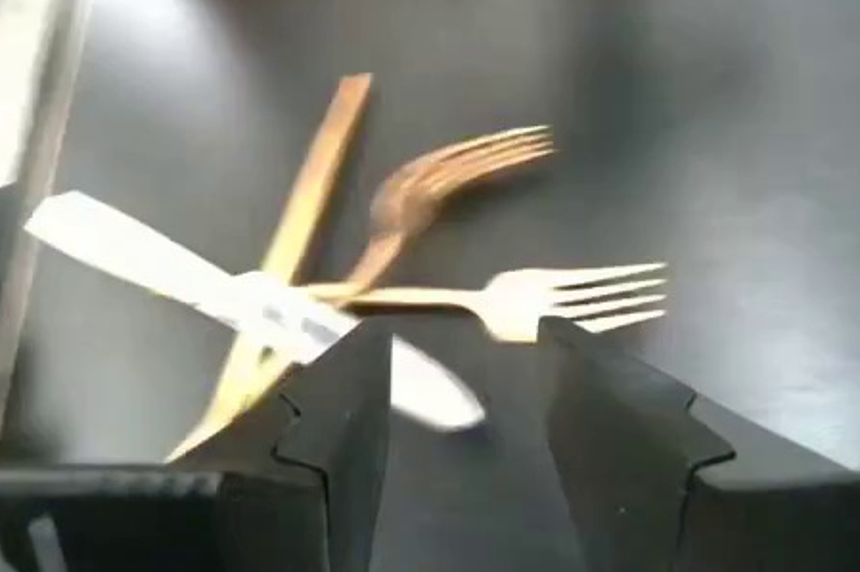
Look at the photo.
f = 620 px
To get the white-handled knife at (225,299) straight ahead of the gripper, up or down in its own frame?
down
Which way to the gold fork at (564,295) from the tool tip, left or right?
right
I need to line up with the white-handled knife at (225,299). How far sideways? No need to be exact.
3 in to the left
